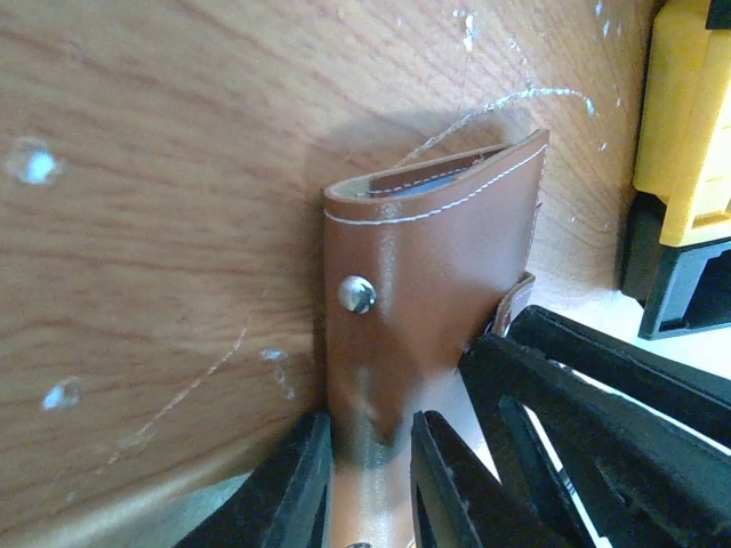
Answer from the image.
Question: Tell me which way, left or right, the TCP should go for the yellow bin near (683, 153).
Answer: right

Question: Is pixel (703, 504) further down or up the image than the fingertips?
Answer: down

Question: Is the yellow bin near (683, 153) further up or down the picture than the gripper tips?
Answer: up

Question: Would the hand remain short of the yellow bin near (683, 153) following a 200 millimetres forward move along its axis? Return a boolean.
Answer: false

